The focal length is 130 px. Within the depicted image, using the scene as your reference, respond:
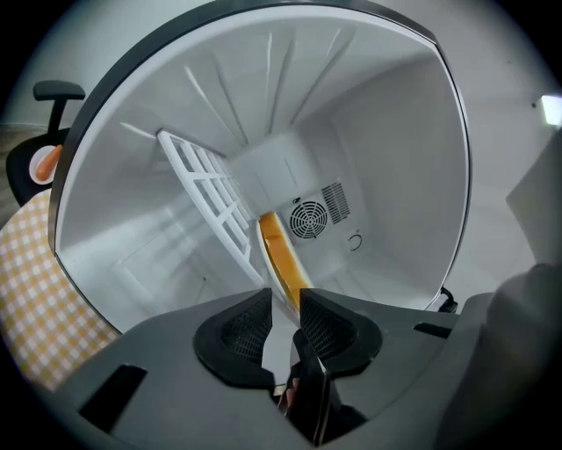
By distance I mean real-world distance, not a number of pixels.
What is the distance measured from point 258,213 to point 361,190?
222 mm

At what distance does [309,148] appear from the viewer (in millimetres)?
225

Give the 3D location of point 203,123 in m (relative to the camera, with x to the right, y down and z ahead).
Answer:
(-0.060, -0.075, 0.076)

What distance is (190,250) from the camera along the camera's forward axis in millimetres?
241

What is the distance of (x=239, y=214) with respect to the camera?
129mm

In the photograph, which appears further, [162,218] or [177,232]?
[177,232]

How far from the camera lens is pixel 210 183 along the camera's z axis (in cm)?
9.8

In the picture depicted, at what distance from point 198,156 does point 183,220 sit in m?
0.18

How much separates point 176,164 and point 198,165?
0.088 feet

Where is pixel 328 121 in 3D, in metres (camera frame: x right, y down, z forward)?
(0.086, -0.193, 0.207)

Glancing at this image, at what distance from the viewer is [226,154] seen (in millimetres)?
175

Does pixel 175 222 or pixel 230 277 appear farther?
pixel 230 277

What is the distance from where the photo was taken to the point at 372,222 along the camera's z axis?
0.28 meters

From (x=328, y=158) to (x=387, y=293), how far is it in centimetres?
29.9

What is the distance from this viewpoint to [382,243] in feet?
0.86

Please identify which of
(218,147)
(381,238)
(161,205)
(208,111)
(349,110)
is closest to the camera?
(208,111)

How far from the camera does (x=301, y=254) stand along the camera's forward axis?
0.971 feet

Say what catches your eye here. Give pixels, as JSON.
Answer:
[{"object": "yellow bread crust", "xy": [279, 254]}]
